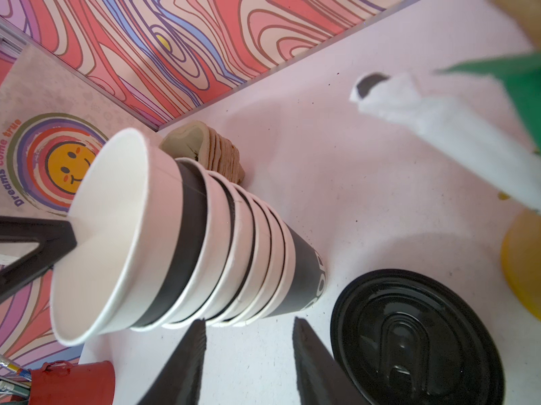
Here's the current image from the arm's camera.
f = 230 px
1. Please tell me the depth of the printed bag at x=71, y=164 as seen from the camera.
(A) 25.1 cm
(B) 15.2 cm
(A) 25.1 cm
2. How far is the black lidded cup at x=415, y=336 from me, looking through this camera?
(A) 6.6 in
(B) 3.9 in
(A) 6.6 in
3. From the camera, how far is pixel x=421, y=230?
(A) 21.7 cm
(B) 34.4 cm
(A) 21.7 cm
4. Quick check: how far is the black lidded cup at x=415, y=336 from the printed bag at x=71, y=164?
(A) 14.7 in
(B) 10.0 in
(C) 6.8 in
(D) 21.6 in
(A) 14.7 in
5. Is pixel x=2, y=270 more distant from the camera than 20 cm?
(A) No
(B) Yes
(A) No
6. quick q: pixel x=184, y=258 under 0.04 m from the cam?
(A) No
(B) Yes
(A) No
